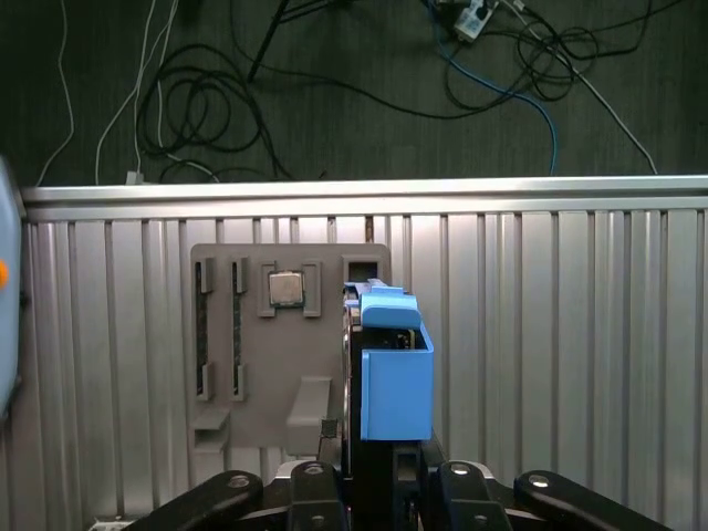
Seen from the camera, the grey fixture @ x=256, y=366 lies at a depth of 46.5 centimetres.
The vector from the spot at x=374, y=124 to the grey fixture @ x=256, y=366 has a length of 100.8 centimetres.
The distance between the lens and the spot at x=443, y=434 is 47.7 centimetres.
Out of the spot at x=431, y=40 and the spot at x=3, y=347, the one further from the camera is the spot at x=431, y=40.
From the camera's viewpoint, the farther of the disk @ x=395, y=382 and the spot at x=602, y=379 is the spot at x=602, y=379.
